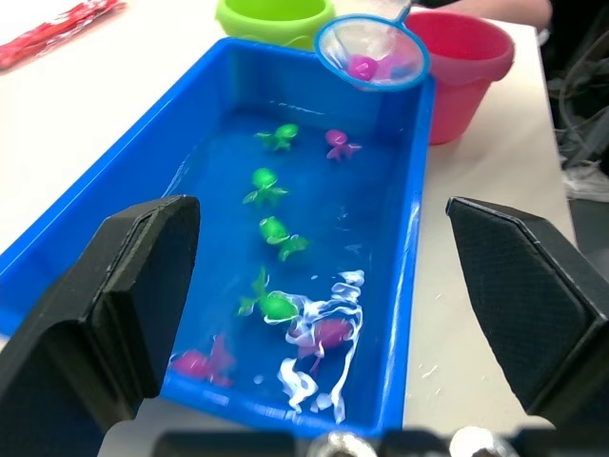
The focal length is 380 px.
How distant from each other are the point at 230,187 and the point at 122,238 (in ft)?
0.78

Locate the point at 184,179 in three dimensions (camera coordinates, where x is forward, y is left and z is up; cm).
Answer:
(29.9, 9.5, 3.7)

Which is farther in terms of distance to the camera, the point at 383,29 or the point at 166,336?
the point at 383,29

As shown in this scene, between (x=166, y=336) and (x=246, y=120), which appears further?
(x=246, y=120)

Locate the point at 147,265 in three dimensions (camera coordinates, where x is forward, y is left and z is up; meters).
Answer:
(0.062, 0.026, -0.007)

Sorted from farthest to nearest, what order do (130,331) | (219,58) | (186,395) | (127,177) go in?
(219,58), (127,177), (186,395), (130,331)

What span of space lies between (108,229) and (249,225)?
0.20 meters

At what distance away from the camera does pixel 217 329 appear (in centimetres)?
22.0

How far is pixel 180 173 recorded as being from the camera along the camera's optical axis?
11.81 inches

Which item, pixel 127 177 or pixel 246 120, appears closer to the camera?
pixel 127 177

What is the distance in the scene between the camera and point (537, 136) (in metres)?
0.40

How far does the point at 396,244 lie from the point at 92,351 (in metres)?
0.17

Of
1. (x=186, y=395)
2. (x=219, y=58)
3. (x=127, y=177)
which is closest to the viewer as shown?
(x=186, y=395)

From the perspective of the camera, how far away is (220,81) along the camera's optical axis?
0.32 m

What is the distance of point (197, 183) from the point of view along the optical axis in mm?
300

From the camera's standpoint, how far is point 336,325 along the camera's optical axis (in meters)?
0.22

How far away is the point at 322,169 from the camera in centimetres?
31.5

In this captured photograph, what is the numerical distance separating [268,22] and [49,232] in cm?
23.1

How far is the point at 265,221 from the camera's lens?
10.58 inches

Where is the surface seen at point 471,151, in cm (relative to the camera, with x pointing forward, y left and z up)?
(37.1, -16.8, 7.4)

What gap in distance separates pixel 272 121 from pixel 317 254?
6.21 inches

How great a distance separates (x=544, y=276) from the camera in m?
0.06

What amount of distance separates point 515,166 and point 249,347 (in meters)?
0.31
